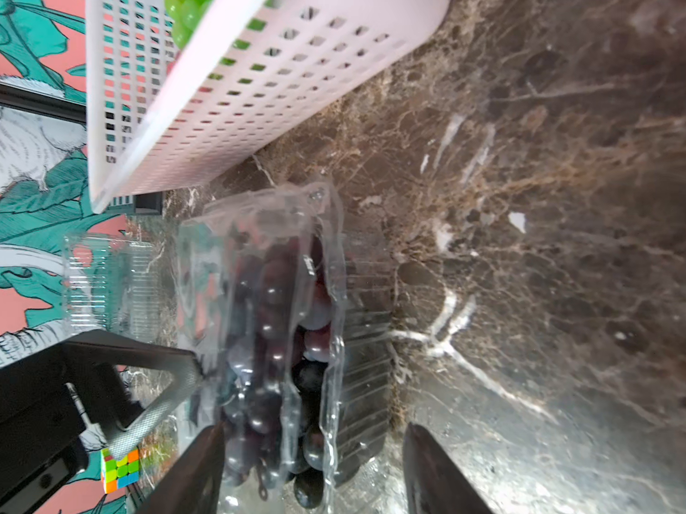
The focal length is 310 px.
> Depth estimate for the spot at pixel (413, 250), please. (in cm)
It's roughly 16.4 cm from the lens.
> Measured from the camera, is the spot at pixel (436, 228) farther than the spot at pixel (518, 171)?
yes
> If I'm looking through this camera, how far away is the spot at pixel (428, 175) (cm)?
It's about 15.9 cm away.
